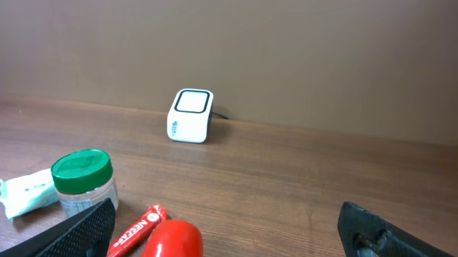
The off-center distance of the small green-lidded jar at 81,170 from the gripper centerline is 0.174 metres left.
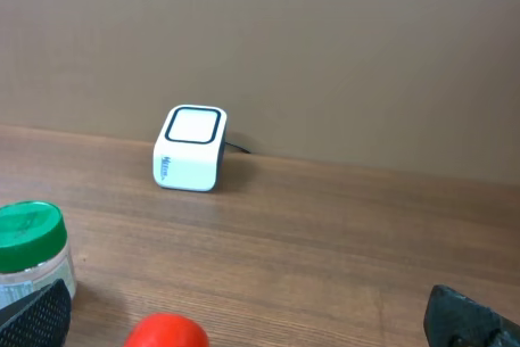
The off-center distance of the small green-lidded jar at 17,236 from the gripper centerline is 0.174 metres left.
